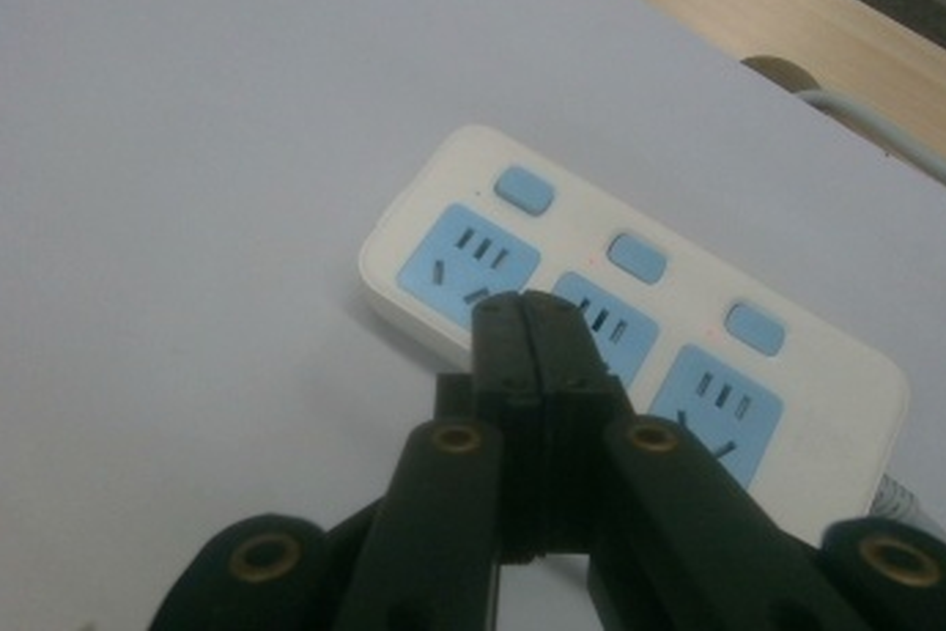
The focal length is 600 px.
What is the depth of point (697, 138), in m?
0.243
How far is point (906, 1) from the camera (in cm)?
126.1
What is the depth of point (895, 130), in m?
0.267
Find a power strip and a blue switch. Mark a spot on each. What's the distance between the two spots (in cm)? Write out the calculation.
Power strip: at (733, 363), depth: about 18.0 cm
Blue switch: at (752, 325), depth: about 18.4 cm
Difference in the image plane: about 1.4 cm
Depth difference = 18.4 - 18.0 = 0.4 cm
Distance = sqrt(difference in the image plane^2 + depth difference^2) = sqrt(1.4^2 + 0.4^2) = 1.5 cm
